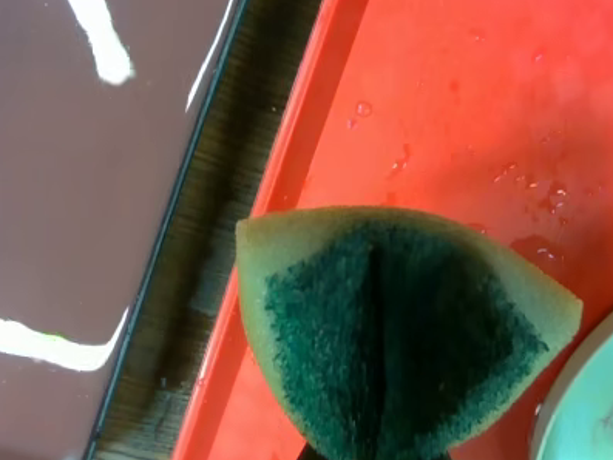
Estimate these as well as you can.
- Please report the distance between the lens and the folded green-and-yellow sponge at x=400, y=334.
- 7.4 centimeters.
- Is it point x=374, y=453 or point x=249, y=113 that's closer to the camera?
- Point x=374, y=453.
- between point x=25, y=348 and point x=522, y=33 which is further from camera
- Point x=25, y=348.
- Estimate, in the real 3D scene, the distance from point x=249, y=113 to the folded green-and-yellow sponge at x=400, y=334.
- 12.0 centimeters.
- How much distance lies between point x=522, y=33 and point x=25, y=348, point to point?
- 21.0 centimeters.
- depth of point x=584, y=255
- 18.5 centimeters.
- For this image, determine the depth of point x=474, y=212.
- 18.3 centimeters.
